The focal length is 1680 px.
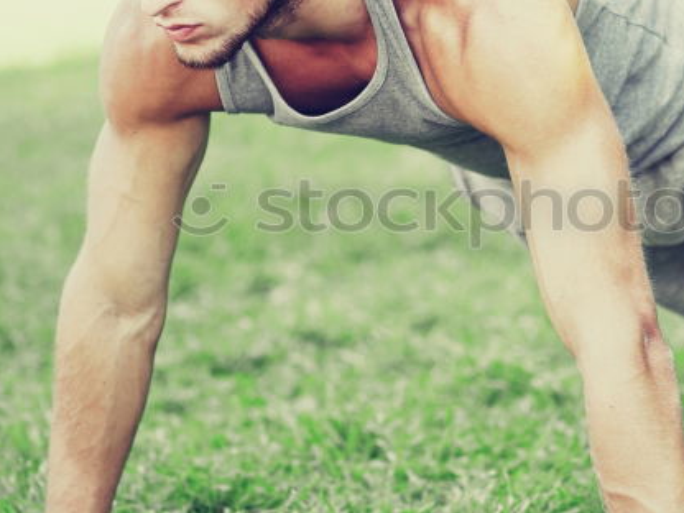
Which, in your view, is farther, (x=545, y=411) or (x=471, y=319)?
(x=471, y=319)

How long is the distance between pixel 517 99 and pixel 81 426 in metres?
1.03

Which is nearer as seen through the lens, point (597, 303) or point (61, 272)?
point (597, 303)

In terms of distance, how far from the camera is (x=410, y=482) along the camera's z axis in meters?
3.42

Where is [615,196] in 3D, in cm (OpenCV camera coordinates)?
(40, -9, 244)

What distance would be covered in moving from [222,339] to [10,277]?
3.09ft

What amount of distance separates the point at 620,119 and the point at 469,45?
0.51 m

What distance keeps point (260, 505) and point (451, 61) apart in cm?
121

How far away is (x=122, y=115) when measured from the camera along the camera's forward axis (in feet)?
9.48

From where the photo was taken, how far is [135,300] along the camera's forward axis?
118 inches

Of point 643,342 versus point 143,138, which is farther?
point 143,138

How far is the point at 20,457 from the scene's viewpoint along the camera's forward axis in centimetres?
366

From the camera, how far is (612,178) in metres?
2.43

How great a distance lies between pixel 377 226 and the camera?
578 centimetres

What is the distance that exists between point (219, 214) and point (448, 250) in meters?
0.92

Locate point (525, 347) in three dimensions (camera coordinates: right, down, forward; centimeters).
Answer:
(47, 24, 435)

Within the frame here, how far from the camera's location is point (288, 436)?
3726 mm

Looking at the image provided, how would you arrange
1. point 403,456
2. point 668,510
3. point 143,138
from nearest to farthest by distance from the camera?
point 668,510 < point 143,138 < point 403,456

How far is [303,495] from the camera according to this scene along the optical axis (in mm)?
3385

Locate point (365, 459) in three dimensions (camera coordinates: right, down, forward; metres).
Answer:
(0.05, 0.43, 3.58)

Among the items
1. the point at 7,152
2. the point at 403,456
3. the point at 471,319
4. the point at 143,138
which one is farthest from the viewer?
the point at 7,152

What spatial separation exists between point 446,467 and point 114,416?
0.81 meters

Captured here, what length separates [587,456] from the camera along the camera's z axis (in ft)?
11.4
